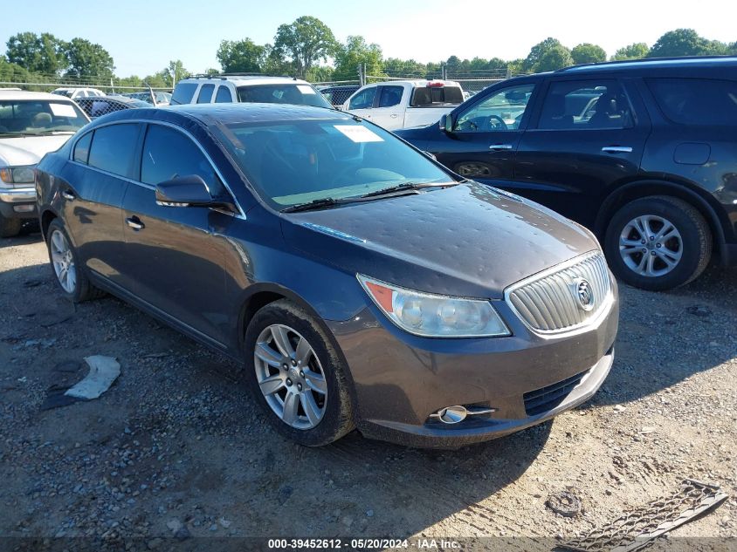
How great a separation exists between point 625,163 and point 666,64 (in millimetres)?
936

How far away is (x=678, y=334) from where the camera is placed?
4.38 metres

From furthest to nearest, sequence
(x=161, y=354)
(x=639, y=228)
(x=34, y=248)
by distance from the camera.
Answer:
(x=34, y=248), (x=639, y=228), (x=161, y=354)

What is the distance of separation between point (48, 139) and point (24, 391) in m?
5.50

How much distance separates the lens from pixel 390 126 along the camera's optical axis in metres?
13.6

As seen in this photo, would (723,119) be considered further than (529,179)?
No

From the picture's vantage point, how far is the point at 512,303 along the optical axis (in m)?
2.59

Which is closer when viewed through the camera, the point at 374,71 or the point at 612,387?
the point at 612,387

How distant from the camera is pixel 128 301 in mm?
4260

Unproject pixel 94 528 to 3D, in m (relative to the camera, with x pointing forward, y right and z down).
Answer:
(2.53, -1.17, 1.08)

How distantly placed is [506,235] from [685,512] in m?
1.48

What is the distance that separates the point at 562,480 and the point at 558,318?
0.79 m

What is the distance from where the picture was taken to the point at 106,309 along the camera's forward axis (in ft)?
16.5

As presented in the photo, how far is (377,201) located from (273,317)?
0.96m

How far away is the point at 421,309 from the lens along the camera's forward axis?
99.8 inches

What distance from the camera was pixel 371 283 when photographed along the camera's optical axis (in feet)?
8.55

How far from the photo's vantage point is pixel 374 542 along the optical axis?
2441 mm

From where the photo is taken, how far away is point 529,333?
2563 mm

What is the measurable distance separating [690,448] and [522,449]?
2.83 ft

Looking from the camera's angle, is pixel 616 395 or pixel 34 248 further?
pixel 34 248

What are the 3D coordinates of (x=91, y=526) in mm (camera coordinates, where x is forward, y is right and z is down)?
(2544, -1193, 1078)

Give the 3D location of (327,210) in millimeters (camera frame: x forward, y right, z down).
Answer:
(3207, -225, -355)

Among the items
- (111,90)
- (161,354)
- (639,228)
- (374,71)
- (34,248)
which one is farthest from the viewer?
(374,71)
